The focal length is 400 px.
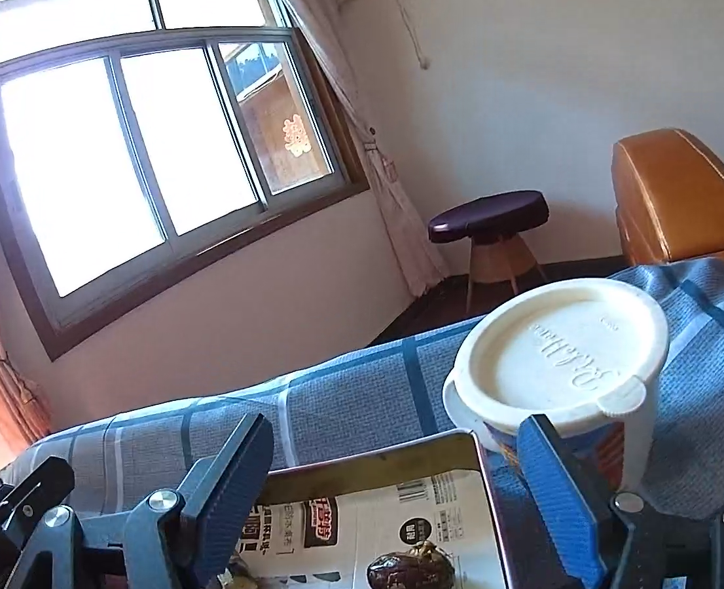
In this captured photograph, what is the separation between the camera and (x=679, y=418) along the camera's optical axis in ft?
0.525

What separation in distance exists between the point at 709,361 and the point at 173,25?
2169 mm

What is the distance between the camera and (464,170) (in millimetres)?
2250

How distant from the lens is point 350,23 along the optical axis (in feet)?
7.076

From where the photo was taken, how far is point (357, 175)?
2.231 meters

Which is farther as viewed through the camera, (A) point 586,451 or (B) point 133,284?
(B) point 133,284

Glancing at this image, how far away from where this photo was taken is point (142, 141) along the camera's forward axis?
133.1cm

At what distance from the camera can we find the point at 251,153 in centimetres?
174.4

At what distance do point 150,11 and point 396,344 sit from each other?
1996 mm

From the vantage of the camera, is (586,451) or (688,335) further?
(688,335)

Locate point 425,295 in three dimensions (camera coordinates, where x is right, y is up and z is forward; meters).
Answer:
(0.384, -0.007, 2.432)

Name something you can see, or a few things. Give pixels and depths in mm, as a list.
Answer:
- tin (463, 538): 184 mm

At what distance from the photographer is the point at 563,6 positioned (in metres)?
1.505

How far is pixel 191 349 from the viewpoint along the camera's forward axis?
1381 millimetres

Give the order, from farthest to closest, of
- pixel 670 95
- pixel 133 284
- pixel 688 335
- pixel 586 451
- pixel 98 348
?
pixel 670 95
pixel 133 284
pixel 98 348
pixel 688 335
pixel 586 451

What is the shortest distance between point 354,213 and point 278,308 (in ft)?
2.434

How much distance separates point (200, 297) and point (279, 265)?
422 millimetres

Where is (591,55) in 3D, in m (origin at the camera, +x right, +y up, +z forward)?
(1.151, 1.263, 1.561)
